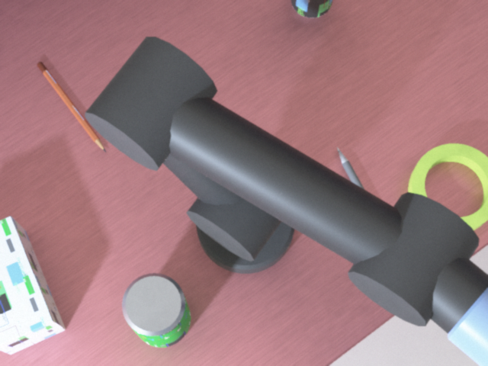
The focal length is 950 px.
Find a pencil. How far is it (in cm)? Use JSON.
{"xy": [70, 104], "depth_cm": 116.9}
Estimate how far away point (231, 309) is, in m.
1.109
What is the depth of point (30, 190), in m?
1.148
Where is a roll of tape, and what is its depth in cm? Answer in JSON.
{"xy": [460, 156], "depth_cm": 113.7}
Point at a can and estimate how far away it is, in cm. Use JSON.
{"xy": [156, 309], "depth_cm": 98.7}
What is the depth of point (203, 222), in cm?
99.7
